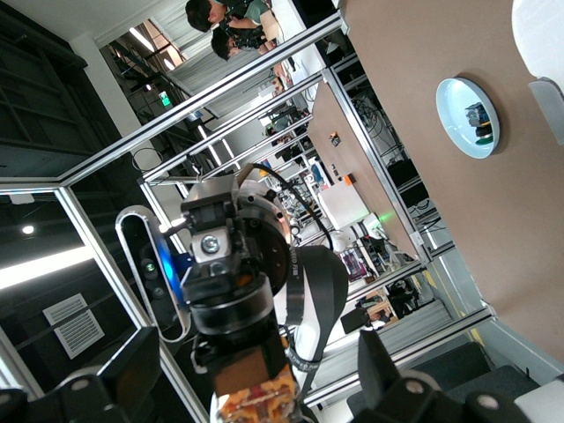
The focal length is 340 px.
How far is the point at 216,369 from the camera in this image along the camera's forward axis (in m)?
0.17

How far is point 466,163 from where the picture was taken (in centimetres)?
84.1

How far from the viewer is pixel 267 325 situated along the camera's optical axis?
0.17m

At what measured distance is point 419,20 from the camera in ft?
2.37

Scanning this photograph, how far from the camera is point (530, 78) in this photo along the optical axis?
1.702ft

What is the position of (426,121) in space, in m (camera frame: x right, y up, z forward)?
(0.390, 0.253, 0.934)

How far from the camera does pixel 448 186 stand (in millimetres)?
1014

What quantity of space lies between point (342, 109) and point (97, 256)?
138.8 cm

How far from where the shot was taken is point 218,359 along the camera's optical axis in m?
0.17

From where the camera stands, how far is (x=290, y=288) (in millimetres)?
383

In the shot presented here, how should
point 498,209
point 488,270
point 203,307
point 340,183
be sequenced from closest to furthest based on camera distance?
point 203,307
point 498,209
point 488,270
point 340,183

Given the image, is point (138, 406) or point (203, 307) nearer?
point (138, 406)

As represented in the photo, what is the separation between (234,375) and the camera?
0.551ft

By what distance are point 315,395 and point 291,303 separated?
1.10 meters

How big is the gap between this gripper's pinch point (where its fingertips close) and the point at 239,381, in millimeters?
27

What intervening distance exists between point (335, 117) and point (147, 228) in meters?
2.03

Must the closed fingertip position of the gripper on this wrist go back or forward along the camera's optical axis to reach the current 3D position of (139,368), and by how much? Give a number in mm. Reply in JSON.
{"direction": "back", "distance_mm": 35}

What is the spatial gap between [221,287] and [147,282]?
15.0 centimetres

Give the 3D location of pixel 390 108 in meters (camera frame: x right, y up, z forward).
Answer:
(0.357, 0.349, 1.140)

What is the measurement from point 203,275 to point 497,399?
125 millimetres

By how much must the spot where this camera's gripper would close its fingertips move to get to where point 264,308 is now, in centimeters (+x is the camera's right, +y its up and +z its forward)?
(0.1, 1.1, 0.9)

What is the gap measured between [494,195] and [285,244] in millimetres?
690

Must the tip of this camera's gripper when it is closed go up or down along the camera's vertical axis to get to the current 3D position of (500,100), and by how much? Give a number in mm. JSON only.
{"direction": "up", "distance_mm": 262}

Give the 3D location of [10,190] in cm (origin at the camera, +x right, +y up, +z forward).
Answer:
(-84.7, 6.9, 104.3)

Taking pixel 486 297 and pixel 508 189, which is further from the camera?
pixel 486 297

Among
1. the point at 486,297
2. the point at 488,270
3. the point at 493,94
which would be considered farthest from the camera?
the point at 486,297

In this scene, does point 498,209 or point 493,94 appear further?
point 498,209
